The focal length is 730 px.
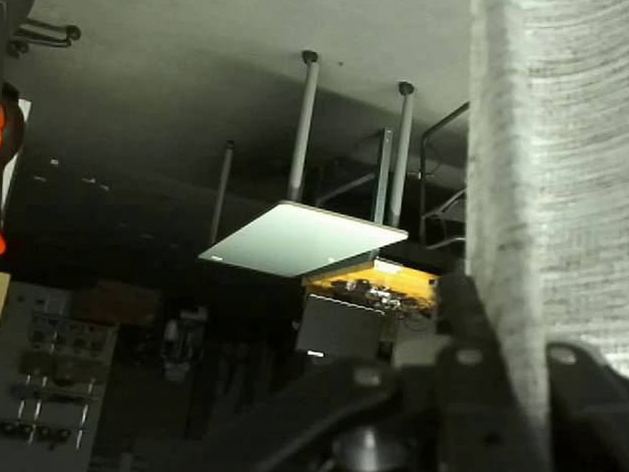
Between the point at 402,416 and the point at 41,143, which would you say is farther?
the point at 41,143

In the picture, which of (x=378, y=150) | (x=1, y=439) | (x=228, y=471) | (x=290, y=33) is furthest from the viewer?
(x=1, y=439)

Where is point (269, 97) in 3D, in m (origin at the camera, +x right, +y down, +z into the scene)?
(-0.214, -0.672, 3.566)

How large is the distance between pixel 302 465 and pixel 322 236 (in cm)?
322.7

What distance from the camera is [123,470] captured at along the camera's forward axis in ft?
26.686

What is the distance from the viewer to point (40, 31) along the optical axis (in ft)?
10.440

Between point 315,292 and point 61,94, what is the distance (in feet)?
5.646

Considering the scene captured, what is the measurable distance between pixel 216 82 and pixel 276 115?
1.294 ft

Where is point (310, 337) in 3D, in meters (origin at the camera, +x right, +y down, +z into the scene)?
(-0.018, 0.566, 4.118)

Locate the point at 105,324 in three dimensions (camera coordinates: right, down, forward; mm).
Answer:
(-2391, 1011, 8512)

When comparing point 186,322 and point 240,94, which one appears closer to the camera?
point 240,94

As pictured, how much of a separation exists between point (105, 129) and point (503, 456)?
14.475 ft

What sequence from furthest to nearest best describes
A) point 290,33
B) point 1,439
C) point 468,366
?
1. point 1,439
2. point 290,33
3. point 468,366

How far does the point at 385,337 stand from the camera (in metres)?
4.215

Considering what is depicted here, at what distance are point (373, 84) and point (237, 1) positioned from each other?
29.61 inches

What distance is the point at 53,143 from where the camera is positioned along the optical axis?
4.631 metres

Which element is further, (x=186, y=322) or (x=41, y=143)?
(x=186, y=322)

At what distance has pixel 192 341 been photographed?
866.4cm

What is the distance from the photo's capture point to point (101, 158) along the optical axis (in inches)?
185.70

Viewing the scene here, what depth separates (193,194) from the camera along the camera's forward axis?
16.820 ft

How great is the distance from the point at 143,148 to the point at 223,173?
1.913 feet

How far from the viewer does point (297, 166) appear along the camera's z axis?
3.043 metres

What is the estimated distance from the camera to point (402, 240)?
343.8 cm
